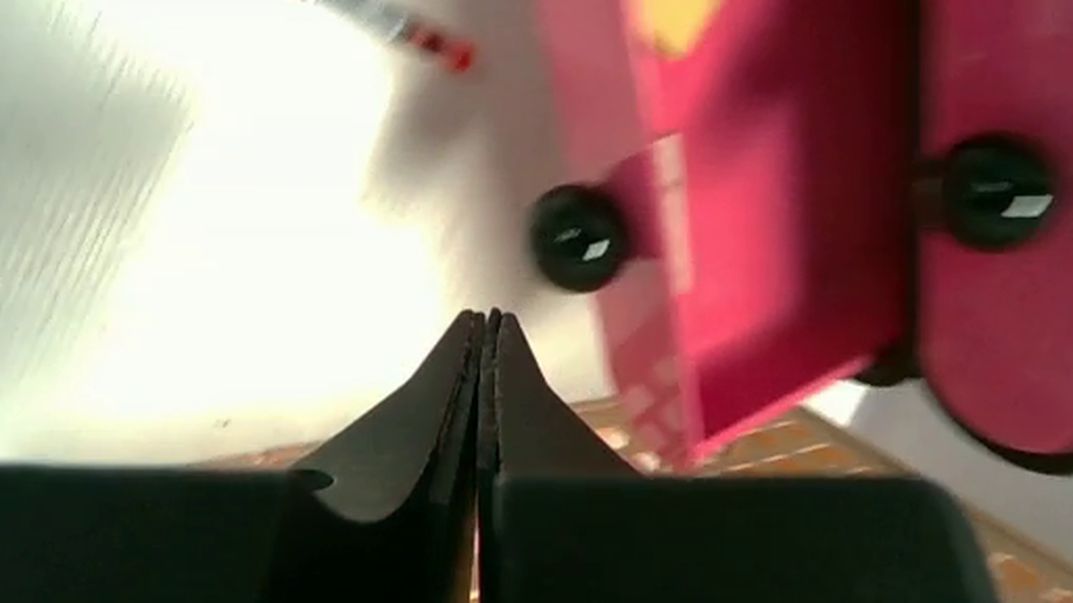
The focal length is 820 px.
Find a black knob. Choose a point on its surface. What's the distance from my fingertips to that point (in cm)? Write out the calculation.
Where the fingertips would meet: pixel (485, 330), depth ≈ 14.9 cm
Black knob: pixel (577, 226), depth ≈ 21.6 cm
Forward = object depth - fingertip depth = 21.6 - 14.9 = 6.7 cm
Right of the fingertips ≈ 2.1 cm
Down from the fingertips ≈ -2.0 cm
Distance = sqrt(forward^2 + right^2 + down^2) = sqrt(6.7^2 + 2.1^2 + (-2.0)^2) = 7.3 cm
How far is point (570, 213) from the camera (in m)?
0.216
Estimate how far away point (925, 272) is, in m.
0.241
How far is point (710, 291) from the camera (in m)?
0.276
